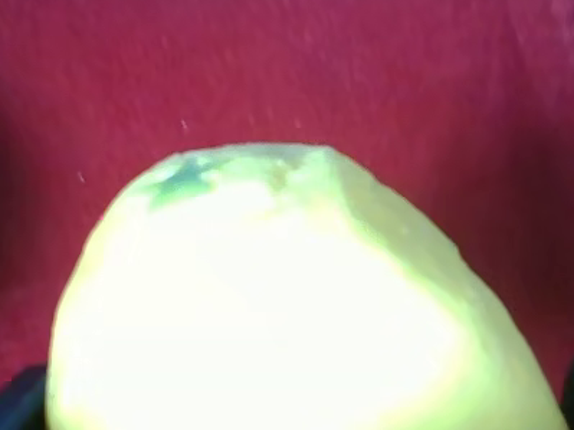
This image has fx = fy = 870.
How long would a straight line from point 65,179 to point 85,30 be?
a: 4.6cm
b: 9.8cm
a

What's the camera's distance to point 112,59?
a: 54.1cm
b: 26.8cm
b

distance from camera to point 65,179?
a: 5.9cm
b: 27.5cm
c: 12.7cm
b

How far off is point 85,30 from whoever took this picture?
a: 51.8cm
b: 13.7cm
c: 26.6cm
d: 7.1cm
c

depth from camera for point 331,104
a: 27.2cm
b: 51.0cm
a

